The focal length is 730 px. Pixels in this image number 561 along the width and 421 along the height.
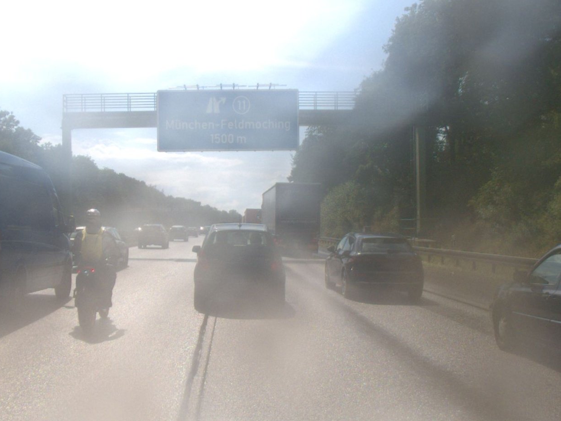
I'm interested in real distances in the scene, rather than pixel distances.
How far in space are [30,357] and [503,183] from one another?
3218 centimetres

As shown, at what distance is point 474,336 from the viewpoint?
10.7m

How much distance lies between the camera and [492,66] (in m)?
41.2

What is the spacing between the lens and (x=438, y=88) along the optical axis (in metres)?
49.0

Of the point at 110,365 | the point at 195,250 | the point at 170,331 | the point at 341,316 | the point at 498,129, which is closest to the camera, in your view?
the point at 110,365

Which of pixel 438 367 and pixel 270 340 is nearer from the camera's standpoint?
pixel 438 367

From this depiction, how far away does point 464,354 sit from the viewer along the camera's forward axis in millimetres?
9188

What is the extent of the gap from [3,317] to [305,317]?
4.99 meters

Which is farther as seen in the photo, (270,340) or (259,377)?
(270,340)

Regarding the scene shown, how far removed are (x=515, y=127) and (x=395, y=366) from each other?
3614 cm

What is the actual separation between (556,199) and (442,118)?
20.3m

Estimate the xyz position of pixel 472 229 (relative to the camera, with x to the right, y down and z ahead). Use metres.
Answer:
(9.80, 0.93, 38.08)

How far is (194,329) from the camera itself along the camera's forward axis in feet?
36.7

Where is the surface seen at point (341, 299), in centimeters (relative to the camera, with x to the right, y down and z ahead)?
(134, 184, 1606)

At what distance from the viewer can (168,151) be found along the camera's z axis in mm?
41214

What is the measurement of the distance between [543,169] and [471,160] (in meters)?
18.6

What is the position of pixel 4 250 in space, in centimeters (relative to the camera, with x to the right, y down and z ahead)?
(-419, 58, 1092)

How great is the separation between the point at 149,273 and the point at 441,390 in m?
18.0

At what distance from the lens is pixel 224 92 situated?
4154 cm

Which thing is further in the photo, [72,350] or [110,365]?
[72,350]

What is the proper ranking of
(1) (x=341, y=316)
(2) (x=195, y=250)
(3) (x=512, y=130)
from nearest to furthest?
(1) (x=341, y=316) → (2) (x=195, y=250) → (3) (x=512, y=130)

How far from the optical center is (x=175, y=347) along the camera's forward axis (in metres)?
9.20

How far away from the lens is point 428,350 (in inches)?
376
